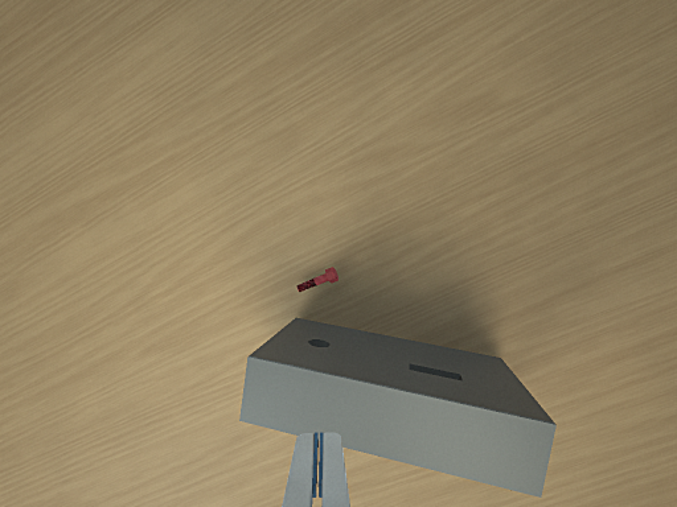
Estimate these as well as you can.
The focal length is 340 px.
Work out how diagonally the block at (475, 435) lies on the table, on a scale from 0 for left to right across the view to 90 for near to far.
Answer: 9 deg.
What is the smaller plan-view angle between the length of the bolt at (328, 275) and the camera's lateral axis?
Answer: 23 deg.
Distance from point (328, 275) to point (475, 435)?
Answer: 12.8 cm.
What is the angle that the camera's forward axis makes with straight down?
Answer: 10 deg.
